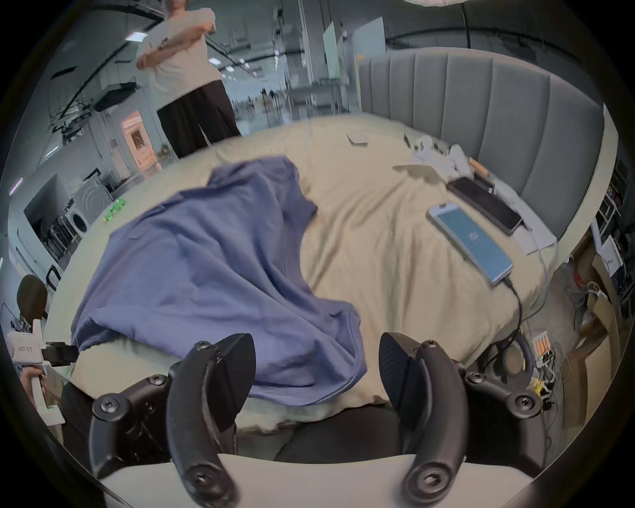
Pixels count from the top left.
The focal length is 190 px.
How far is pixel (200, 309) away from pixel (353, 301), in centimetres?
17.3 centimetres
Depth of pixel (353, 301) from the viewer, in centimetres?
18.2 centimetres
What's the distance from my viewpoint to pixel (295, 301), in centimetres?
18.0 centimetres
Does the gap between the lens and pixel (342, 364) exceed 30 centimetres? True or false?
false
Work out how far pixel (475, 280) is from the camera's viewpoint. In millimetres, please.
173 millimetres
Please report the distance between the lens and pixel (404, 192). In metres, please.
0.295 metres
